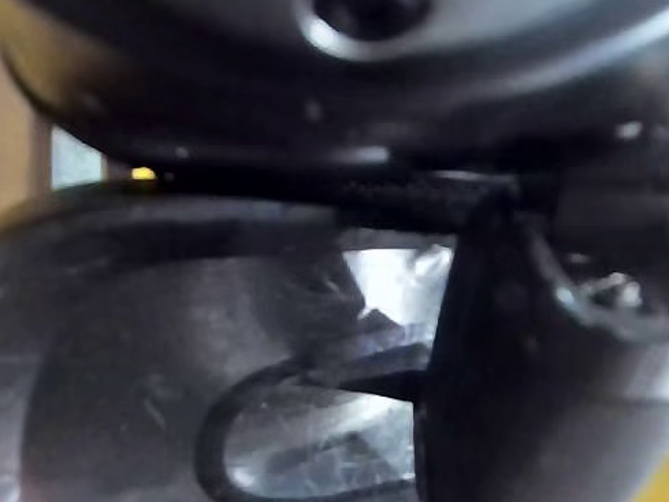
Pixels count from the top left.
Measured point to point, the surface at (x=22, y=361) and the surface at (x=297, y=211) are 5.2 cm apart.
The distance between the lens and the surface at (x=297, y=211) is 6.3 cm.
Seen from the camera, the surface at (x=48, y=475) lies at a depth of 7.6 cm.
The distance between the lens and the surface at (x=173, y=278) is 7.7 cm.
